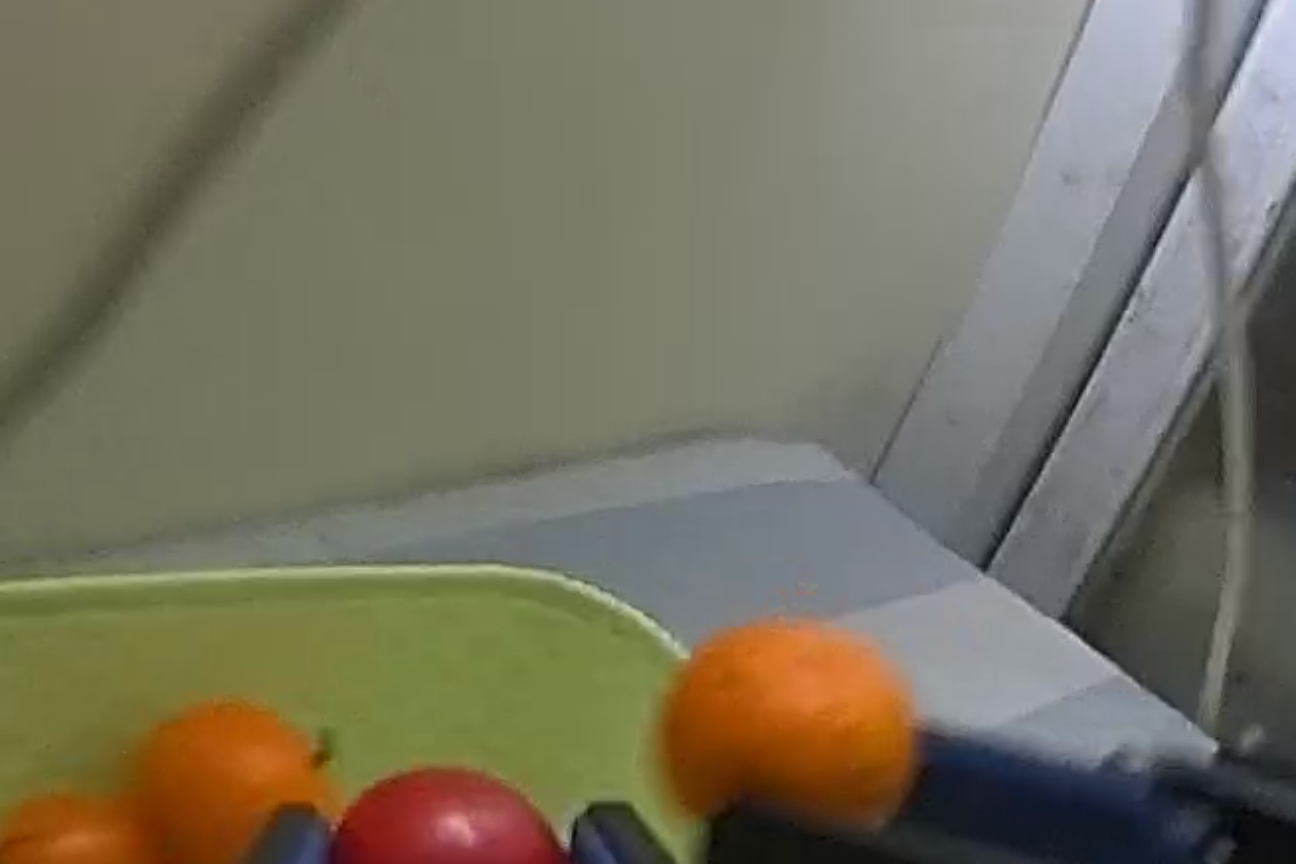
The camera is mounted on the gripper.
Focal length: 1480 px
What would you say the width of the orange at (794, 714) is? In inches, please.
1.3
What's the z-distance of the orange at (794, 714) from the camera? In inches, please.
7.2
